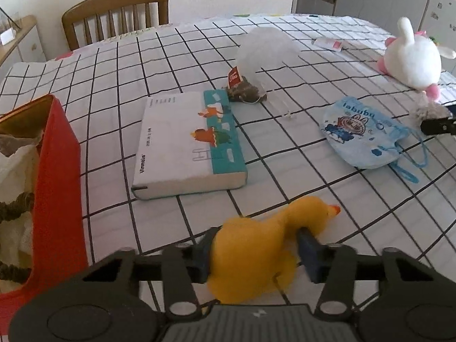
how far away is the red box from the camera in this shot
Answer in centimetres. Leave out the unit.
13.1
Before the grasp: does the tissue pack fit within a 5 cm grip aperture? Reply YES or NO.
NO
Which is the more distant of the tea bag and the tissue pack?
tea bag
